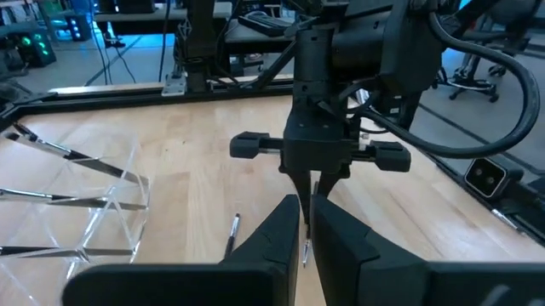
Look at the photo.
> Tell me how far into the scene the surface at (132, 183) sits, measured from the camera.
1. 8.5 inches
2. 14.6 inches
2
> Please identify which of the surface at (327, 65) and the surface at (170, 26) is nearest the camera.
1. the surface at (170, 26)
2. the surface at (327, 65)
2
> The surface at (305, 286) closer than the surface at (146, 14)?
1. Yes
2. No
1
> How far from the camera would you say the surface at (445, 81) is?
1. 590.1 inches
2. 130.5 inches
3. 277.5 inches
2
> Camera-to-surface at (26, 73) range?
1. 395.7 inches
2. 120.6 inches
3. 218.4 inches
2
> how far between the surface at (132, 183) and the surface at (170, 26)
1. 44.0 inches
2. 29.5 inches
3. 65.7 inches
2
